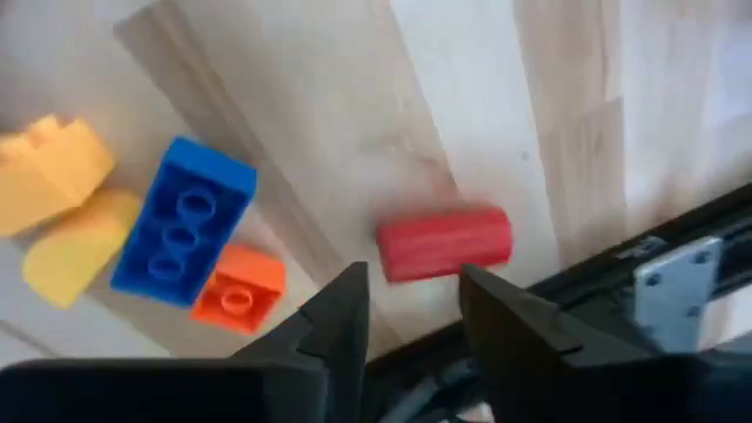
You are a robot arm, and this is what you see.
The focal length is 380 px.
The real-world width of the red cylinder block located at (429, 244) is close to 1.1 inches.
